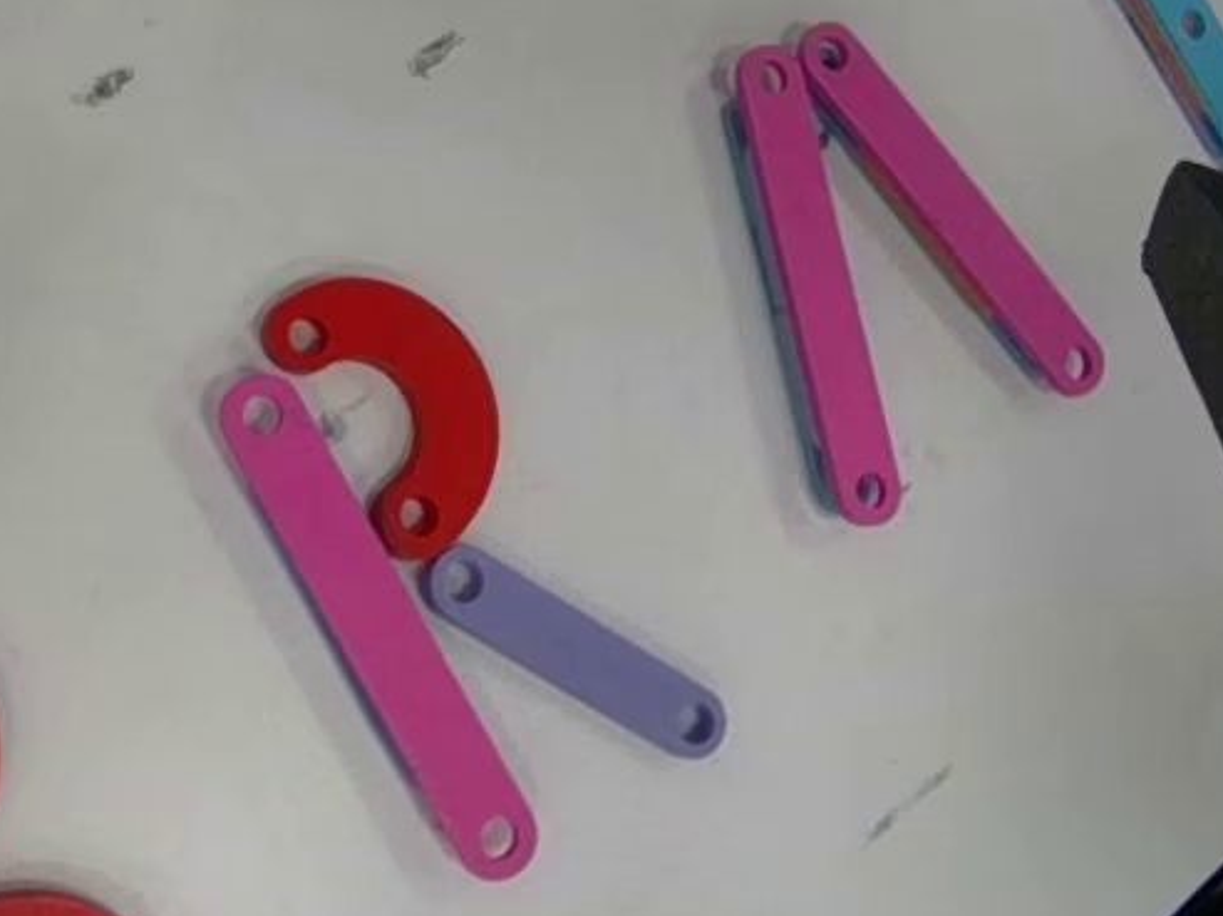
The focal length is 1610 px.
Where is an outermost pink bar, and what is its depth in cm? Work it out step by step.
Pixel: (889, 135)
Endpoints: (808, 31), (1091, 389)
Apparent size = sqrt((1091 - 808)^2 + (389 - 31)^2) = 456 px
Actual size: about 13.0 cm
Depth = focal length * actual size / apparent size = 1610 * 13.0 / 456 = 45.9 cm
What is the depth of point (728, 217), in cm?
43.5
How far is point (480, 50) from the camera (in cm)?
42.0
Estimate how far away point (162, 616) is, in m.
0.366
